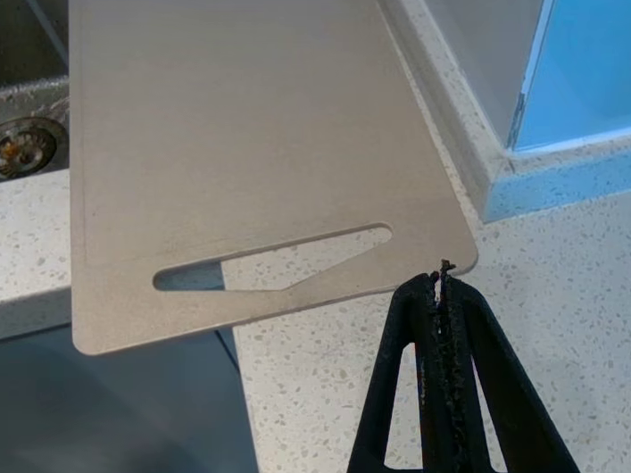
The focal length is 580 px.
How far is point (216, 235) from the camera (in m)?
0.369
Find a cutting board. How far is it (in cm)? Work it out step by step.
Location: (254, 146)
Edge pixels: (70, 172), (443, 169)
Apparent size = √((443 − 70)² + (172 − 169)²) = 373 px
True size ≈ 25.4 cm
Distance from the camera = focal length × true size / apparent size = 580 × 25.4 / 373 = 39.5 cm
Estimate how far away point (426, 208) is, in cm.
37.8
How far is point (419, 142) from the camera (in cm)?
40.2
